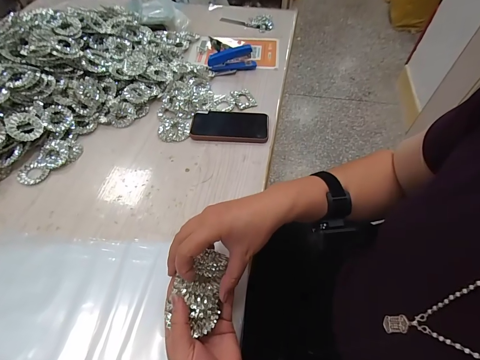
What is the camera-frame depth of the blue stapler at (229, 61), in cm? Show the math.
Opposite edges: (209, 69), (256, 62)
Physical size parallel to the image plane ≈ 11.7 cm
Size in the image = √((256 - 209)² + (69 - 62)²) = 48 px
Focal length ≈ 270 px
Distance = focal length × physical size / size in the image = 270 × 11.7 / 48 = 65.8 cm
